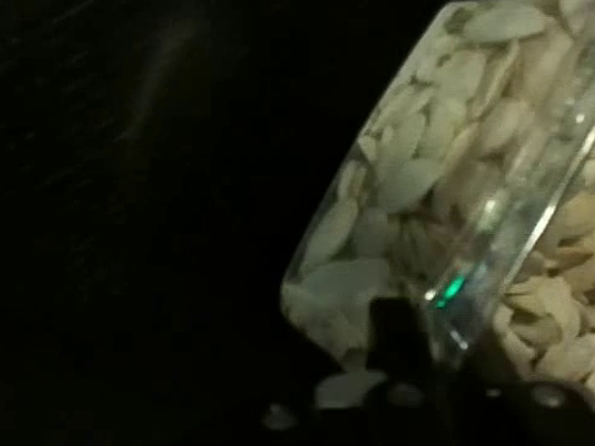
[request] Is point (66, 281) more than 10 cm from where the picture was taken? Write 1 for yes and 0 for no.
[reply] 1
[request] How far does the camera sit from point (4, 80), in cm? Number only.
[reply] 23
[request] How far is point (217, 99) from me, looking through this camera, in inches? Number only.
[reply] 10
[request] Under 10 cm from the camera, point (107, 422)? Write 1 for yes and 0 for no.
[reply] 0
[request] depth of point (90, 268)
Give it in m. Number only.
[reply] 0.25
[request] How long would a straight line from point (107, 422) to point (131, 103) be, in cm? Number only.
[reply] 9
